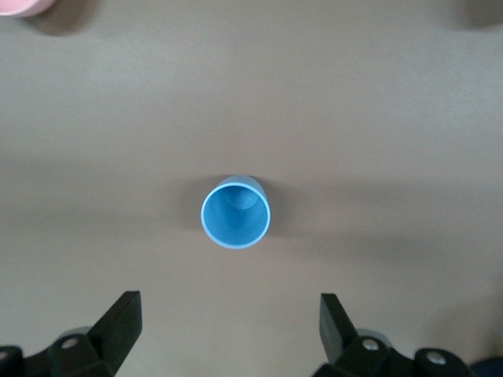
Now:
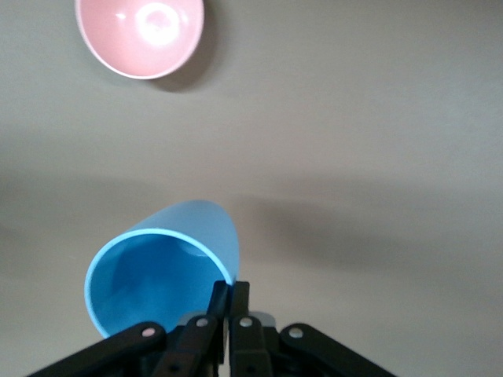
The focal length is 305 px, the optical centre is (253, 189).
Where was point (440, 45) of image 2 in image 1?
out of view
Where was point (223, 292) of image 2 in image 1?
on the gripper
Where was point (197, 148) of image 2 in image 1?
[83, 92]
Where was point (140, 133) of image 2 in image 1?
[28, 82]
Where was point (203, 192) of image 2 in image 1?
[95, 135]
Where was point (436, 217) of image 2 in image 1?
[317, 146]
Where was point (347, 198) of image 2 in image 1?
[229, 132]
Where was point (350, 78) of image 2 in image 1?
[214, 13]
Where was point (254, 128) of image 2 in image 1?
[132, 69]
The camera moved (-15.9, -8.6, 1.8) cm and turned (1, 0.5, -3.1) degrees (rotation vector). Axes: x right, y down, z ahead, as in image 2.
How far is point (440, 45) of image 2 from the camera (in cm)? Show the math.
Match in image 1: out of view, so can't triangulate
Depth by eye ~ 35.8 cm
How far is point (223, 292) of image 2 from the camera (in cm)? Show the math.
Match in image 1: it moves with the camera, so can't triangulate
Depth by eye ~ 14.6 cm
